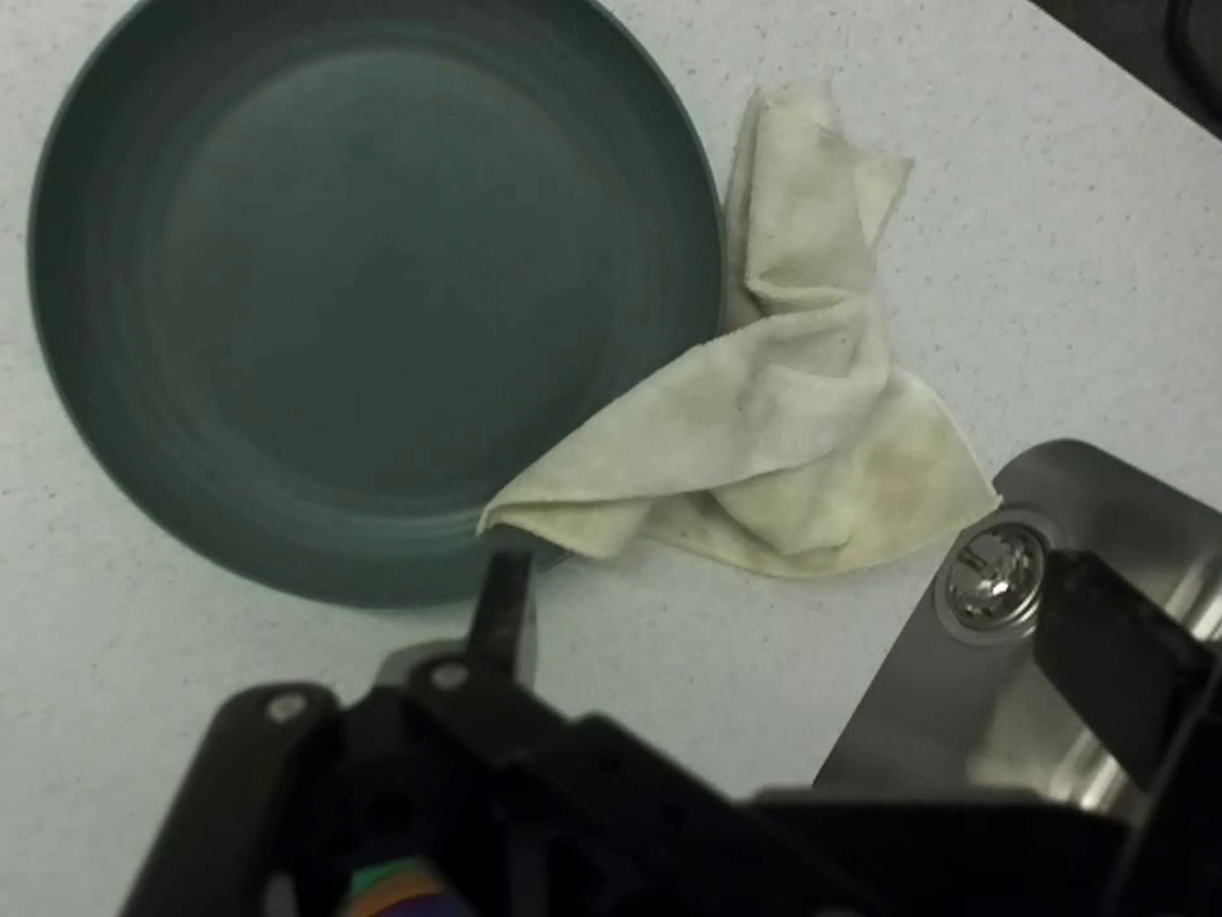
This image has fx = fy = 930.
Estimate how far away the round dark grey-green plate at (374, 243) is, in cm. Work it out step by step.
Real size ≈ 25.4 cm
Edge pixels: (35, 303), (719, 303)
Size in the image = 719 - 35 = 684 px
Depth = focal length · real size / size in the image = 930 · 25.4 / 684 = 34.5 cm
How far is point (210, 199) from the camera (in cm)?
34.8
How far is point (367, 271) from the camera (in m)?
0.368
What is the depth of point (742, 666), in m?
0.480
